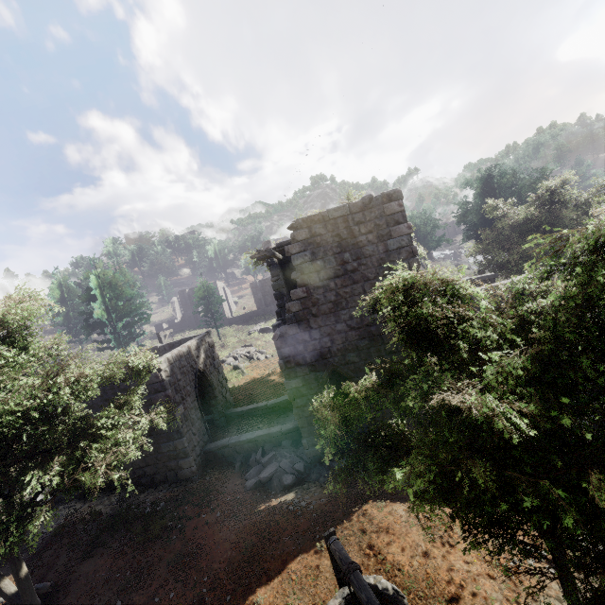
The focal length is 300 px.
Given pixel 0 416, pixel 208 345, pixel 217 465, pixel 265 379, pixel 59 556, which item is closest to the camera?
pixel 0 416

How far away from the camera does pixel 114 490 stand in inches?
499

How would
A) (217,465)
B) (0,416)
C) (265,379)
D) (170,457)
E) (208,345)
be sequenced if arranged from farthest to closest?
(265,379) > (208,345) > (217,465) > (170,457) > (0,416)

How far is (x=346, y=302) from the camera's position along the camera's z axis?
11359 millimetres

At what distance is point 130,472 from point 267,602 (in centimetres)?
825

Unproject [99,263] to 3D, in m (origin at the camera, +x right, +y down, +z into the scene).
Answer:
(-17.68, -3.42, 26.38)

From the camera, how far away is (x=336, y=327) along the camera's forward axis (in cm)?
1149

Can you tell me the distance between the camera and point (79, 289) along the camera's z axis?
3912 cm

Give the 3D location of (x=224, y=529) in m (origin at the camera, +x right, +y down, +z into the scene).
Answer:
(-2.47, 7.20, 9.59)

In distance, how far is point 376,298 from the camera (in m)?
6.16

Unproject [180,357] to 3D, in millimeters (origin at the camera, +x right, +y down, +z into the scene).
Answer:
(-5596, 2528, 13828)

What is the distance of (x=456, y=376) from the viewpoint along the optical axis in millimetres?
4086

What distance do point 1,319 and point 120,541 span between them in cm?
833

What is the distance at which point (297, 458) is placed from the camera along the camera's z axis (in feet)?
40.3

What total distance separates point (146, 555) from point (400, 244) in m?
12.9

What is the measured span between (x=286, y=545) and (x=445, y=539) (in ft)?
14.1

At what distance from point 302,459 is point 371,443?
7.23 meters

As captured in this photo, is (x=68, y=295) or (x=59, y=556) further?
(x=68, y=295)

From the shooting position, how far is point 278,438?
13328mm

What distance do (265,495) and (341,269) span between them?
8.86 meters

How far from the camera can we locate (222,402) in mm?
16938

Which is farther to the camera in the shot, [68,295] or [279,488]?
[68,295]

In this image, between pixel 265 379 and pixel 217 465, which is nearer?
pixel 217 465
